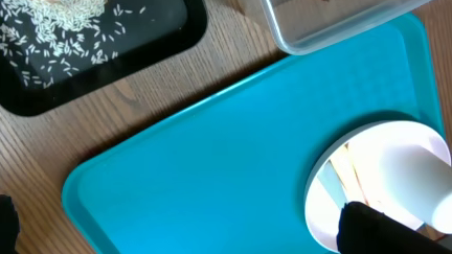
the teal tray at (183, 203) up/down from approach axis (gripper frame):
down 207 mm
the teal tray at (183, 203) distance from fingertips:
302 mm
